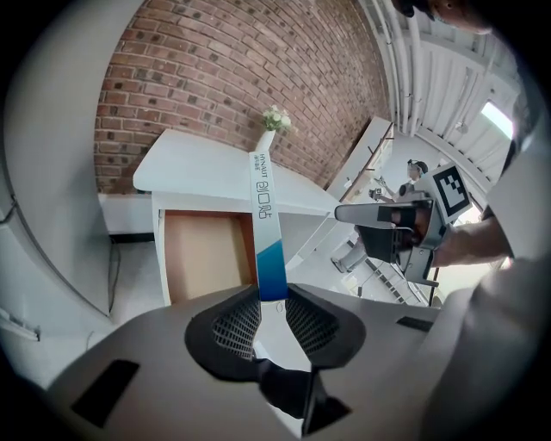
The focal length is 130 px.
<question>For the spot at pixel <339, 208> and the spot at pixel <169, 212>, whose distance to the camera is larger?</question>
<answer>spot at pixel <169, 212></answer>
<question>Camera distance of the spot at pixel <365, 220>? In centimeters, please. Roughly is fine.</question>
<answer>15</answer>
<question>Find the distance between the spot at pixel <337, 121> and the camera. In centimeters, please. Roughly is fine.</question>
<answer>79</answer>
<question>Which is more close to camera, the spot at pixel <265, 114> or the spot at pixel <330, 270>?</question>
<answer>spot at pixel <265, 114></answer>
<question>Depth to the spot at pixel <223, 220>, please. In centimeters, please. Roughly is fine.</question>
<answer>39</answer>
<question>Please compute the straight-line distance between the spot at pixel <169, 212> and the spot at pixel <330, 270>. In centimeters, please. Roughly is fine.</question>
<answer>132</answer>
